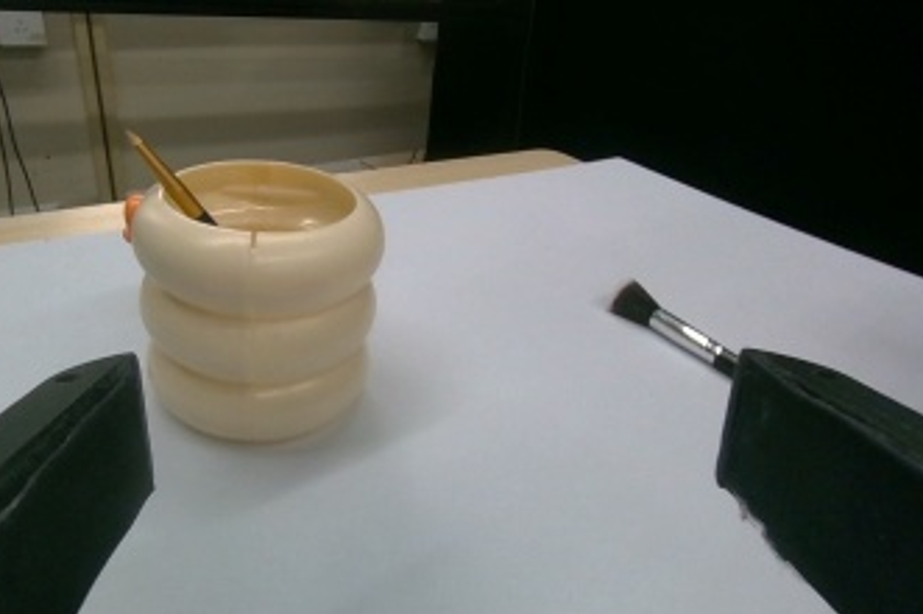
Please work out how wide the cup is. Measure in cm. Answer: 9.6
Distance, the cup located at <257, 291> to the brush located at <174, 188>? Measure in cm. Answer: 6.0
